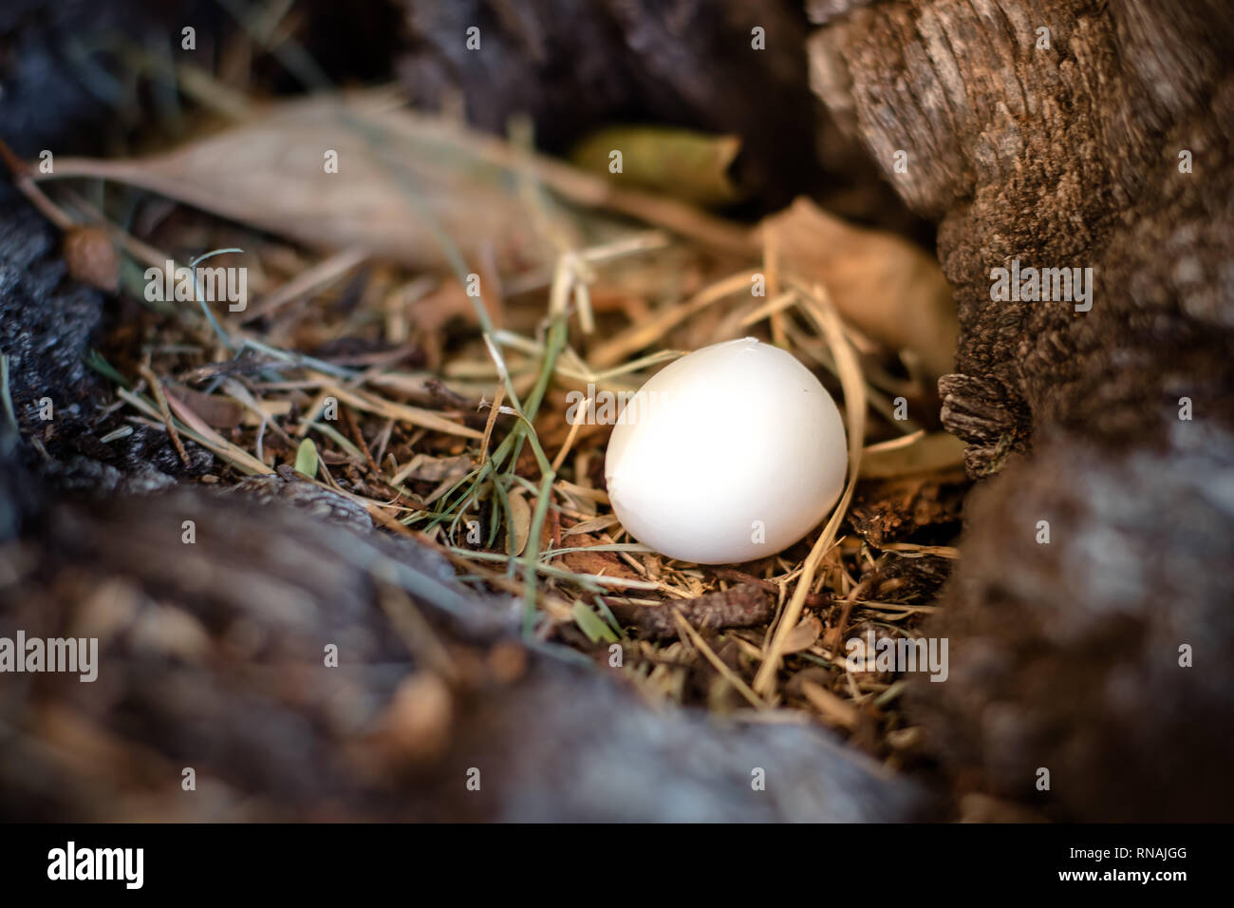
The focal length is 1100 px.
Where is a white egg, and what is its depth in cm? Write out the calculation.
Pixel: (726, 456)
Opposite edges: (612, 505), (834, 406)
Size in the image = √((834 - 612)² + (505 - 406)²) = 243 px
True size ≈ 2.8 cm
Depth = focal length · true size / size in the image = 1100 · 2.8 / 243 = 12.7 cm
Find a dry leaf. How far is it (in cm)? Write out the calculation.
Pixel: (871, 280)
Opposite edges: (777, 214), (953, 342)
Size in the image = √((953 - 777)² + (342 - 214)²) = 218 px
True size ≈ 3.3 cm
Depth = focal length · true size / size in the image = 1100 · 3.3 / 218 = 16.7 cm
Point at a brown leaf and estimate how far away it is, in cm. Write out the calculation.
Pixel: (350, 199)
Opposite edges: (58, 162), (525, 210)
Size in the image = √((525 - 58)² + (210 - 162)²) = 469 px
True size ≈ 7.6 cm
Depth = focal length · true size / size in the image = 1100 · 7.6 / 469 = 17.8 cm
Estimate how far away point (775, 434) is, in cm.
12.6
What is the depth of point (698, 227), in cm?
18.6
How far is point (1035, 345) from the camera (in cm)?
12.8
